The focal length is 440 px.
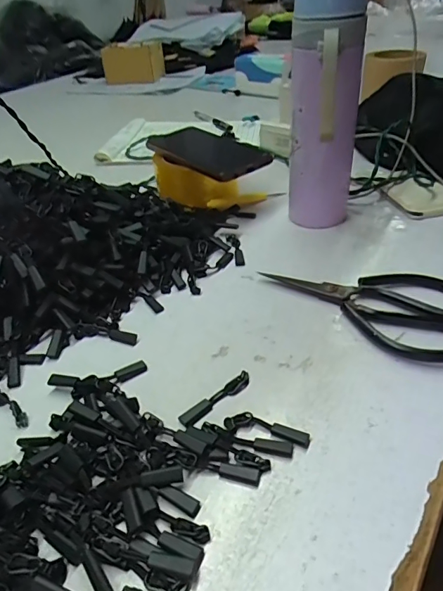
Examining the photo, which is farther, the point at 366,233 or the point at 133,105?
the point at 133,105

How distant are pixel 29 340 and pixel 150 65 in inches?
36.78

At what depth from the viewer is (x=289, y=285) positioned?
0.392 m

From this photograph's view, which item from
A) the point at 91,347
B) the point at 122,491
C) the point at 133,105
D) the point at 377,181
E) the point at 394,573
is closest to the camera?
the point at 394,573

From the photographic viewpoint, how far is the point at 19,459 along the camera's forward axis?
269 mm

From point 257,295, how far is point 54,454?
208 mm

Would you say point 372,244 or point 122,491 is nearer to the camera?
point 122,491

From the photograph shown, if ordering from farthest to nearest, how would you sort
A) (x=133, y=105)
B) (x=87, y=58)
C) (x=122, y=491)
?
(x=87, y=58)
(x=133, y=105)
(x=122, y=491)

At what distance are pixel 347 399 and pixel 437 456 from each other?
0.205 ft

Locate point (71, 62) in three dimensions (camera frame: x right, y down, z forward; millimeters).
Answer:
(-707, -1095, 2054)

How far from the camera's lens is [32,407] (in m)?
0.308

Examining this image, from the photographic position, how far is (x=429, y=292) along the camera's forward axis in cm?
37.0

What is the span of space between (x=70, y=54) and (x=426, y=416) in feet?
7.589

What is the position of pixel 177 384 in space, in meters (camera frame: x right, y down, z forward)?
(-0.032, 0.065, 0.318)

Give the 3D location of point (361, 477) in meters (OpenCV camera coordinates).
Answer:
(0.081, 0.104, 0.251)

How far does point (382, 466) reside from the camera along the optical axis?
25.5 cm

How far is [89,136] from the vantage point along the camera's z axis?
92.3 centimetres

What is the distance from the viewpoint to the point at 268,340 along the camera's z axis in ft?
1.136

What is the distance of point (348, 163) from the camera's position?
0.462 m

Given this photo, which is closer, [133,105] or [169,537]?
[169,537]

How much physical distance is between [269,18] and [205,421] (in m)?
1.533

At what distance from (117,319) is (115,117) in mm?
699

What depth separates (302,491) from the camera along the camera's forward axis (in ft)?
0.815
